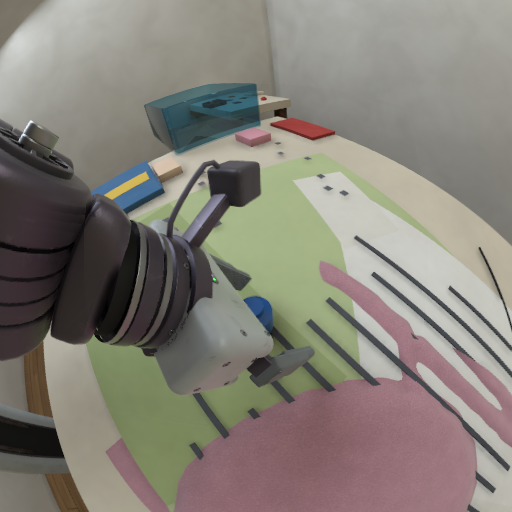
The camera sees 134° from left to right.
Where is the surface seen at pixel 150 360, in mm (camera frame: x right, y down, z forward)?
(-143, 141, 250)

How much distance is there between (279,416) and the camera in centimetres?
19.1

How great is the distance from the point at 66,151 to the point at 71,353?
160.0 cm

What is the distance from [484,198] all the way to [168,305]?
4.921 feet

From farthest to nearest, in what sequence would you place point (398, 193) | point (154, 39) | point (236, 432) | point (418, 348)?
point (154, 39) → point (398, 193) → point (418, 348) → point (236, 432)

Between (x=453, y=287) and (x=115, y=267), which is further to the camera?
(x=453, y=287)

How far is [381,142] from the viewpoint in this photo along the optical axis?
1.181 metres

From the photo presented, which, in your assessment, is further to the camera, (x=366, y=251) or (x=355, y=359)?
(x=366, y=251)

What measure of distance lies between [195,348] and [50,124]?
1.839 m

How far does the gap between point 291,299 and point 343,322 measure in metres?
0.077

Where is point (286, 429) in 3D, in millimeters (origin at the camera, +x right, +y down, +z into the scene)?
(32, 180, 177)

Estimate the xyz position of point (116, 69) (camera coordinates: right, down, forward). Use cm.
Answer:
(-95.5, -127.6, 89.1)

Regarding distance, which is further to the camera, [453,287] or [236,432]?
[453,287]

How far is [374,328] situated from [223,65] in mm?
1985

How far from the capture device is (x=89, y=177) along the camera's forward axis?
50.33 inches

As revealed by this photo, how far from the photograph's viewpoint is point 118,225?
0.070 m

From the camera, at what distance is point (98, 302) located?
0.070m

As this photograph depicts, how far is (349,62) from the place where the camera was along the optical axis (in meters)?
0.959

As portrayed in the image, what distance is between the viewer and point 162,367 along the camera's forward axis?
3.67 inches

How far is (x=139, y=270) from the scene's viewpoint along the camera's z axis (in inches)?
2.99

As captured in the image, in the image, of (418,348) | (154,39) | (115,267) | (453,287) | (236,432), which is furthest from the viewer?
(154,39)

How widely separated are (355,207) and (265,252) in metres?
0.209

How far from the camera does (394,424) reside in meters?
0.156
